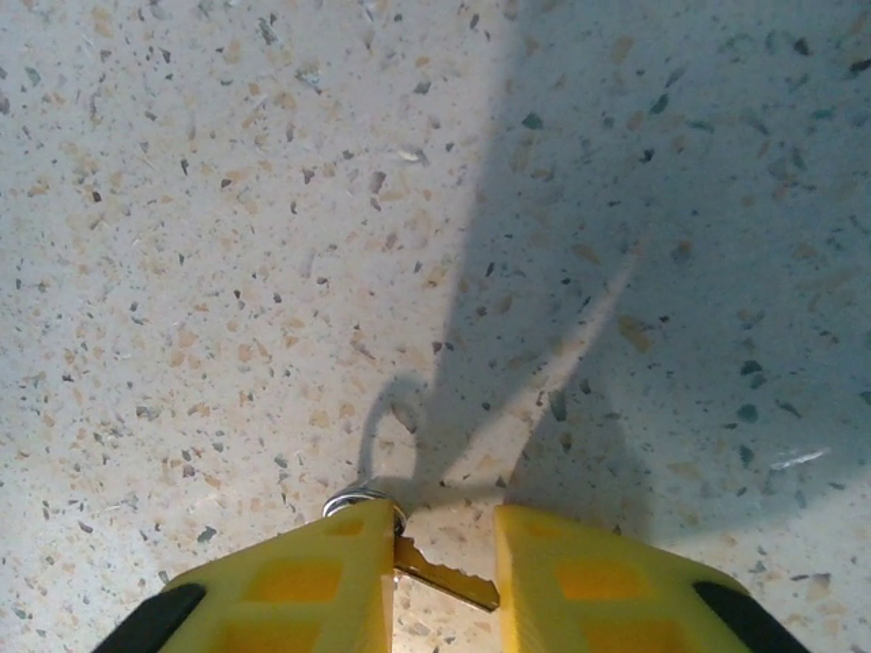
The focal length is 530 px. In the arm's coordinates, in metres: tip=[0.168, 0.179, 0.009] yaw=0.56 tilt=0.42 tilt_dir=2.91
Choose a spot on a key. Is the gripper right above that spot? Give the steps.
Key: at (442, 578)
Spot straight below the gripper: (449, 522)
Offset right in the image ≈ -0.001 m
Offset up in the image ≈ -0.010 m
Image right, in the arm's axes = (cos(yaw), sin(yaw)) = (cos(0.56), sin(0.56)) = (0.847, 0.531)
Image up, in the arm's axes = (-sin(yaw), cos(yaw)) = (-0.531, 0.847)
Move = offset right × image right + offset up × image up = -0.001 × (0.847, 0.531) + (-0.010) × (-0.531, 0.847) = (0.004, -0.009) m
New position = tip + move = (0.168, 0.179) + (0.004, -0.009) = (0.172, 0.170) m
Length of the move = √(0.004² + (-0.009)²) = 0.010 m
Lined up (within 0.02 m)? 0.010 < 0.02, so yes
